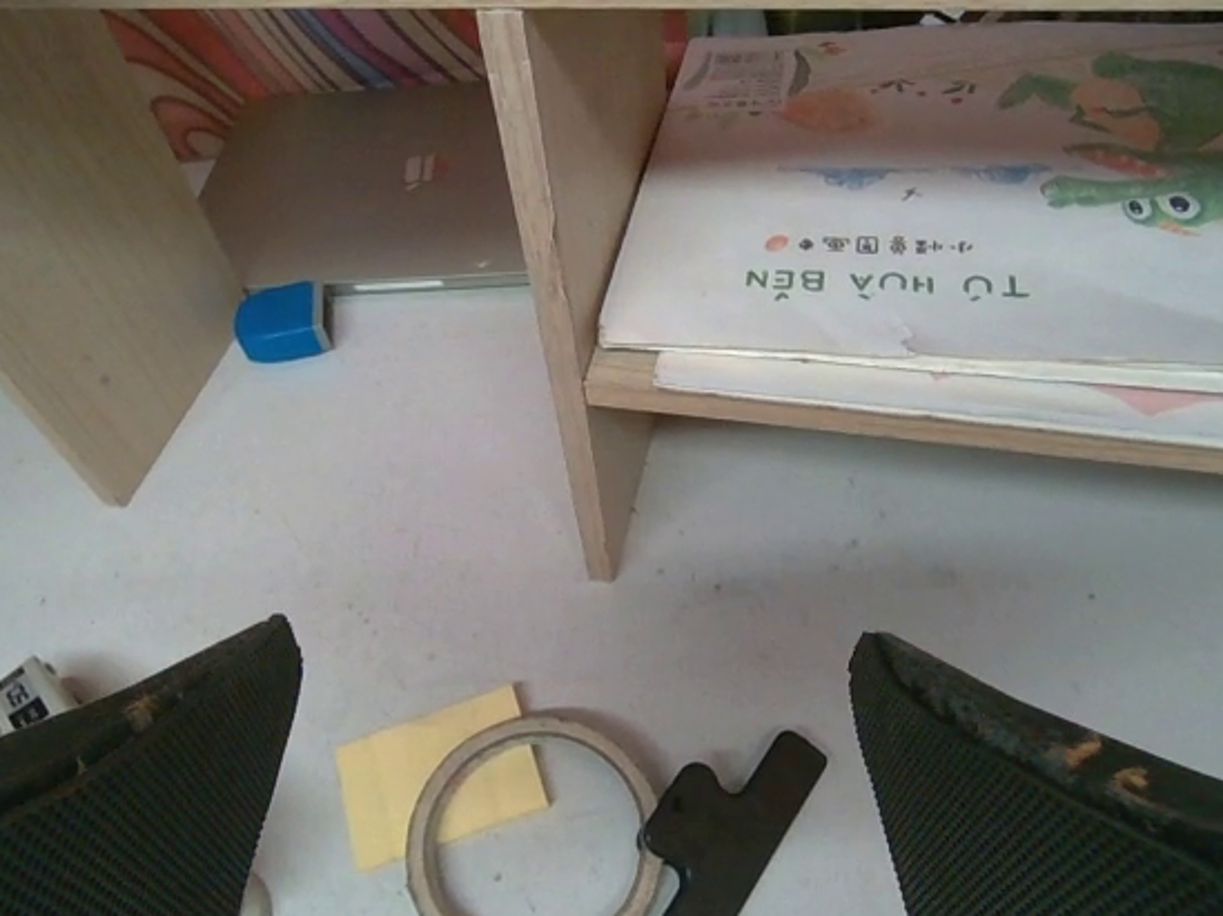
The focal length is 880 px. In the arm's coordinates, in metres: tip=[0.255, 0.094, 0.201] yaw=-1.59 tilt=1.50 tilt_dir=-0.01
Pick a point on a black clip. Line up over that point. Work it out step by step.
Black clip: at (716, 836)
Where the gripper would land: (643, 912)
Error right in the image ≈ 0.026 m
Error up in the image ≈ 0.024 m
Image right, in the arm's axes = (cos(yaw), sin(yaw)) = (cos(-1.59), sin(-1.59)) = (-0.019, -1.000)
Image up, in the arm's axes = (-sin(yaw), cos(yaw)) = (1.000, -0.019)
Move = error right × image right + error up × image up = 0.026 × (-0.019, -1.000) + 0.024 × (1.000, -0.019) = (0.024, -0.026) m
Target = tip + move = (0.255, 0.094) + (0.024, -0.026) = (0.279, 0.068) m
Distance to move = √(0.024² + (-0.026)²) = 0.035 m
Lined up before the move (within 0.02 m)? 0.035 ≥ 0.02, so no
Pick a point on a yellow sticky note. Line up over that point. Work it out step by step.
Yellow sticky note: at (386, 767)
Where the gripper would land: (643, 912)
Error right in the image ≈ -0.100 m
Error up in the image ≈ 0.056 m
Image right, in the arm's axes = (cos(yaw), sin(yaw)) = (cos(-1.59), sin(-1.59)) = (-0.019, -1.000)
Image up, in the arm's axes = (-sin(yaw), cos(yaw)) = (1.000, -0.019)
Move = error right × image right + error up × image up = -0.100 × (-0.019, -1.000) + 0.056 × (1.000, -0.019) = (0.058, 0.099) m
Target = tip + move = (0.255, 0.094) + (0.058, 0.099) = (0.313, 0.193) m
Distance to move = √(0.058² + 0.099²) = 0.115 m
Lined up before the move (within 0.02 m)? 0.115 ≥ 0.02, so no
